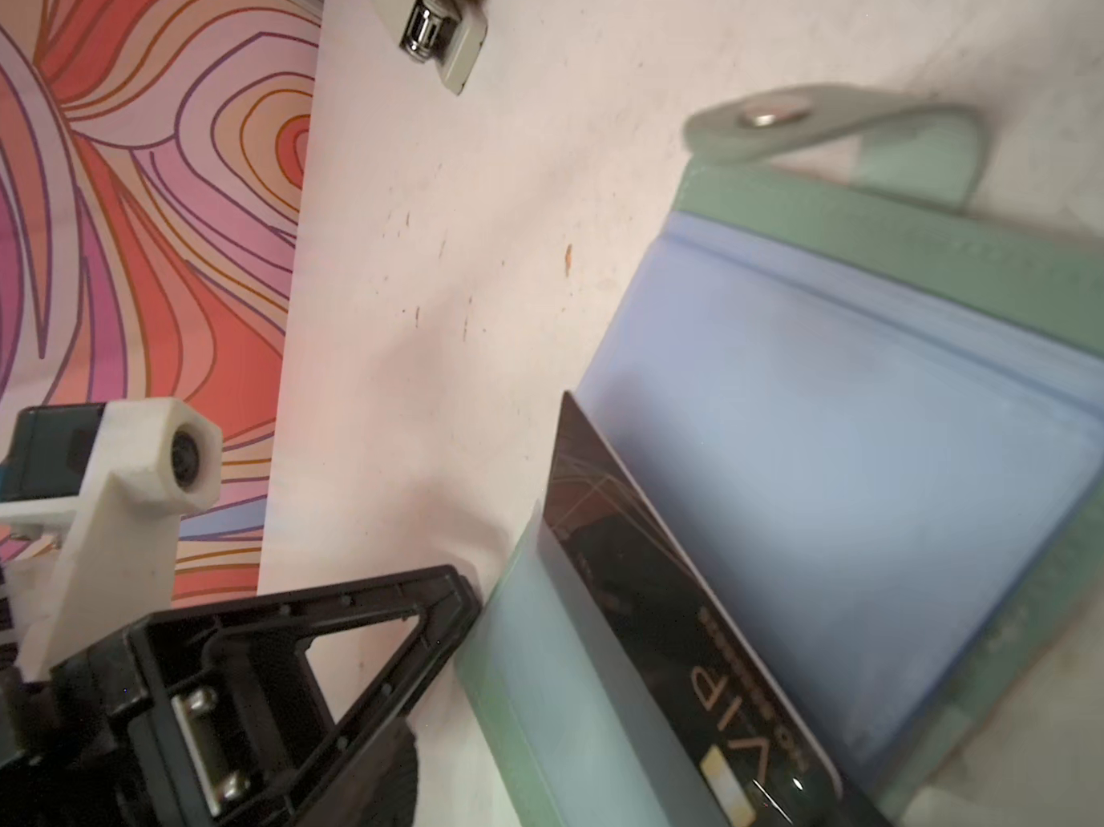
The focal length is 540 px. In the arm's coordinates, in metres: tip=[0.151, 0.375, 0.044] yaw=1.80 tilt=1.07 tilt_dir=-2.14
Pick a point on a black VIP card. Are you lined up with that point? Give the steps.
Black VIP card: at (770, 776)
Where the gripper would land if lowered vertically: (698, 715)
Offset right in the picture ≈ 0.029 m
Offset up in the picture ≈ -0.001 m
Picture right, in the arm's axes = (cos(yaw), sin(yaw)) = (cos(1.80), sin(1.80)) = (-0.227, 0.974)
Picture up, in the arm's axes = (-sin(yaw), cos(yaw)) = (-0.974, -0.227)
Move = offset right × picture right + offset up × picture up = 0.029 × (-0.227, 0.974) + (-0.001) × (-0.974, -0.227) = (-0.006, 0.028) m
Target = tip + move = (0.151, 0.375) + (-0.006, 0.028) = (0.145, 0.403) m
Length of the move = √((-0.006)² + 0.028²) = 0.029 m
Lined up (within 0.02 m)? 0.029 ≥ 0.02, so no
